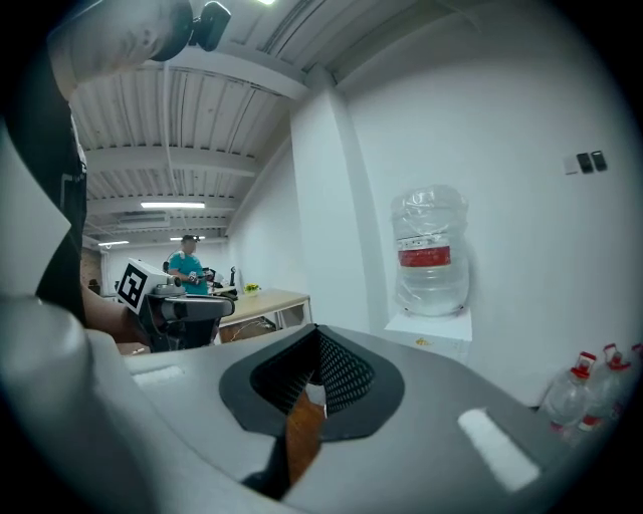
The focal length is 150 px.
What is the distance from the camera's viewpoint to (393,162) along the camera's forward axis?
846 mm

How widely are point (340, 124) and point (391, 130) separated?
357 millimetres

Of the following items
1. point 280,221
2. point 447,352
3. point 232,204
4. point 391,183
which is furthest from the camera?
point 232,204

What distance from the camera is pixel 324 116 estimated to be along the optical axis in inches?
36.19

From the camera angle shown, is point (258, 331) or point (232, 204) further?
point (232, 204)

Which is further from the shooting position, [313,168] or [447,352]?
[313,168]

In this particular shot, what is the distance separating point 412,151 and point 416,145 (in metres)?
0.046

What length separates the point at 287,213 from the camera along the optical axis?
1.963 m

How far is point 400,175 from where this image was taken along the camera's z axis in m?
0.828

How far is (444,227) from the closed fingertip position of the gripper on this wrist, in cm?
50.1

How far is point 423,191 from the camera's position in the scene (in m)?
0.431

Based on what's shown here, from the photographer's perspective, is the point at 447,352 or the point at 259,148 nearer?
the point at 447,352

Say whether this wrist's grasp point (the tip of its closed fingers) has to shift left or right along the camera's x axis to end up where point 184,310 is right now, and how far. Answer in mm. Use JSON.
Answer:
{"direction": "left", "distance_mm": 175}

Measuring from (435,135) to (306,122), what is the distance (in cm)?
101.6

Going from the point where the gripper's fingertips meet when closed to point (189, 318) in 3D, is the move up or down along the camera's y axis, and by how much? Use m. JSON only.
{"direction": "down", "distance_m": 0.033}

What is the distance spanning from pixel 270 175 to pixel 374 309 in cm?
247.4

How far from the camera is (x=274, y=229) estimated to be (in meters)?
2.282

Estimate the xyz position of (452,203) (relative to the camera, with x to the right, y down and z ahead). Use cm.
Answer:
(42.0, -16.6, 38.4)

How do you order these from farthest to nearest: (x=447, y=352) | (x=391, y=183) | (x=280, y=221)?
(x=280, y=221), (x=391, y=183), (x=447, y=352)

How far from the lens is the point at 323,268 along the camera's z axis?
1.068 meters

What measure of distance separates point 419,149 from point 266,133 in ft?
7.452

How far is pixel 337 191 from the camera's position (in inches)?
35.89

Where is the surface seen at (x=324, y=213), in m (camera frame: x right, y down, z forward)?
(0.015, -0.285, 1.014)

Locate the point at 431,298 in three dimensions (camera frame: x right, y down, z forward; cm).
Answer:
(37.5, 15.0, 44.2)

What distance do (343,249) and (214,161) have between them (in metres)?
2.622

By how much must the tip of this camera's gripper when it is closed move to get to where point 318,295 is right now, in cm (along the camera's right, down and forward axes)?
(-1.4, 25.6, 102.0)

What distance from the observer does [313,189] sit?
3.512 ft
